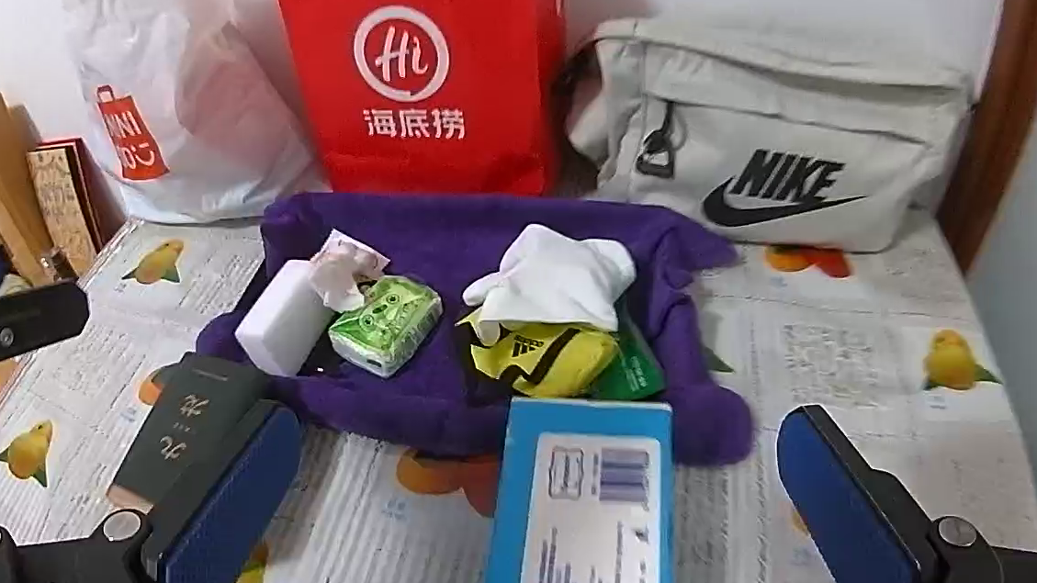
(1) Let's figure out how wide the green packet at (388, 330) is. Reply in plain English.
Solution: 50mm or so.
(2) The green packet at (388, 330) vs the purple towel at (444, 243), which is nearer the lens? Reply in plain English.
Solution: Closer: the green packet
